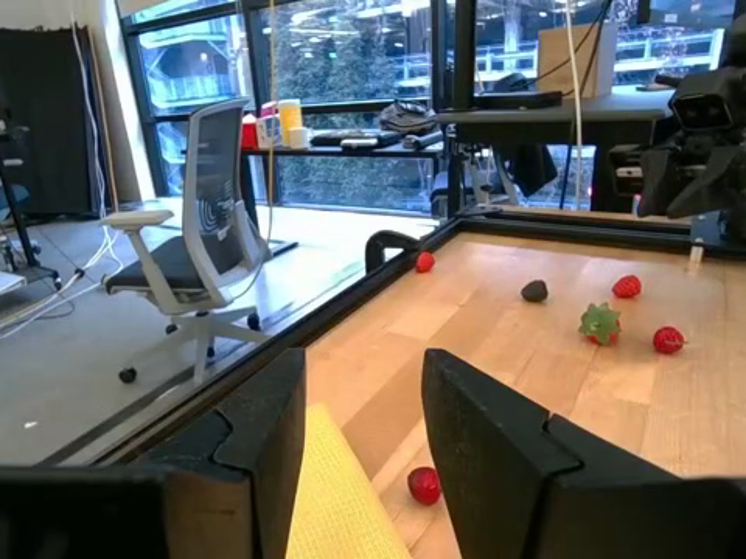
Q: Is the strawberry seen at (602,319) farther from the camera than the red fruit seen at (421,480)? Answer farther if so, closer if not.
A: farther
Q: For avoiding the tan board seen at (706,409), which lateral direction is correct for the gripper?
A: left
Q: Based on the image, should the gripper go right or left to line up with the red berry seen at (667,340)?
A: right
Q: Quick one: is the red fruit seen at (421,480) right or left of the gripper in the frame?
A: right
